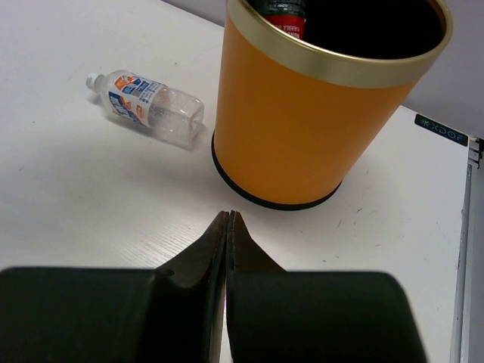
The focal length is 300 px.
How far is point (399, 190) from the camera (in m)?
0.503
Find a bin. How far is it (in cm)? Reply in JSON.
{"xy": [303, 106], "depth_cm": 28.0}
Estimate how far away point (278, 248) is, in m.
0.422
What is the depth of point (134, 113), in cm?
46.0
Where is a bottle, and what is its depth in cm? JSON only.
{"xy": [165, 110], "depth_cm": 45.6}
